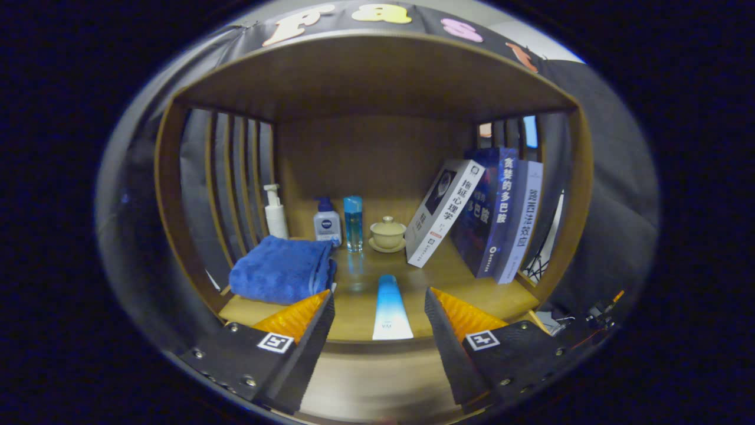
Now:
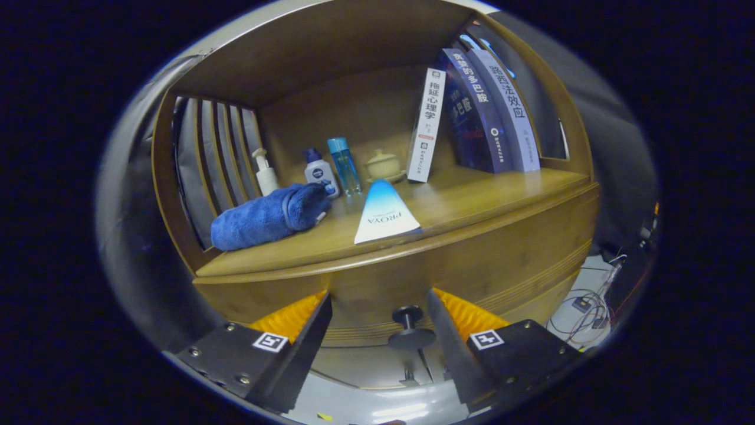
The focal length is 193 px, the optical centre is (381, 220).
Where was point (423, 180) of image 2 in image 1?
[419, 266]
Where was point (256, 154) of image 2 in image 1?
[268, 189]
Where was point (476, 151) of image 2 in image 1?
[470, 251]
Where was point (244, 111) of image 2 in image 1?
[262, 126]
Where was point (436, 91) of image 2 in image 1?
[465, 191]
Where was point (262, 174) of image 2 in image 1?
[271, 211]
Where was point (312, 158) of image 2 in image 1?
[324, 208]
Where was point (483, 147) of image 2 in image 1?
[478, 255]
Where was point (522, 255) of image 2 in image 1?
hidden
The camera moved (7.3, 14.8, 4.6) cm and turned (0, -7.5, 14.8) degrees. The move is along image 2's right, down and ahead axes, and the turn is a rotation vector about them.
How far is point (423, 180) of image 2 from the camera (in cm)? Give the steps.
In image 1: (419, 266)
Lens distortion: too large to triangulate
Depth ≈ 30.5 cm
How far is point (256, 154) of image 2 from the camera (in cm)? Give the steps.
In image 1: (268, 189)
Lens distortion: too large to triangulate
Depth ≈ 34.3 cm
